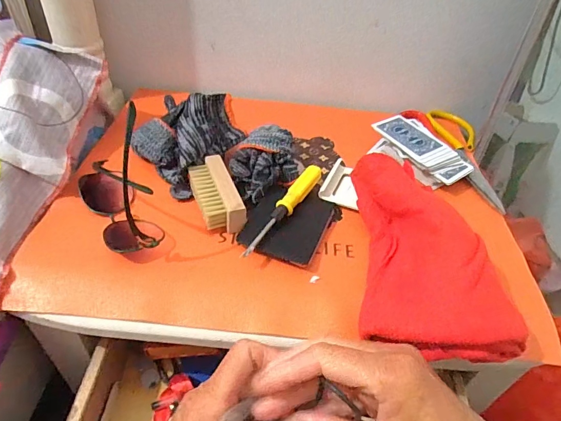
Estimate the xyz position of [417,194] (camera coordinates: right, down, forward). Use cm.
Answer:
(12.7, -1.5, 36.7)

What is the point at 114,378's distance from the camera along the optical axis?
0.425 m

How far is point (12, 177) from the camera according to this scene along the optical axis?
1.279 ft

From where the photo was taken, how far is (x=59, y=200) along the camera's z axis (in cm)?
41.1

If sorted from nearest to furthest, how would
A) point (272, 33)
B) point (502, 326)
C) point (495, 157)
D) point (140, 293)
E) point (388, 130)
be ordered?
point (502, 326), point (140, 293), point (388, 130), point (272, 33), point (495, 157)

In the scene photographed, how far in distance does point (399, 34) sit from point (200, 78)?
0.997ft

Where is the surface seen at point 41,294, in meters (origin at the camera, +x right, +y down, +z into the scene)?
(-0.210, 0.074, 0.348)

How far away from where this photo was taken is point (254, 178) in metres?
0.436

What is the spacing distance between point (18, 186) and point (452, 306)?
16.35 inches

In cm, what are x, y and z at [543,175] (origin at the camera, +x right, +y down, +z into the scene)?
(78.1, -10.3, 116.7)

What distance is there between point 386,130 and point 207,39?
0.968 feet

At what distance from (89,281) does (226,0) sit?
41.6cm

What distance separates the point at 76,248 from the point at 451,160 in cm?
43.1

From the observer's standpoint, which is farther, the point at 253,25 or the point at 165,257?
the point at 253,25

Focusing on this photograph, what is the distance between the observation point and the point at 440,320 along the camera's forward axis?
12.03 inches

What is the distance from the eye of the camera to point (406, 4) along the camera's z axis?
1.754 ft

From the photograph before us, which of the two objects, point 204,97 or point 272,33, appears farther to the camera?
point 272,33

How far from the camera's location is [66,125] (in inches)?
17.61

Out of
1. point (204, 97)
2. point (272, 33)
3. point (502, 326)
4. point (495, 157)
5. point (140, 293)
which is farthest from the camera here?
point (495, 157)

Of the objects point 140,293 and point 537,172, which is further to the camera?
point 537,172

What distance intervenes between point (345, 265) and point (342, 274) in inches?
0.55

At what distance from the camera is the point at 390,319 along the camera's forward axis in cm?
31.6

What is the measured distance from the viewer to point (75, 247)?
0.376 meters
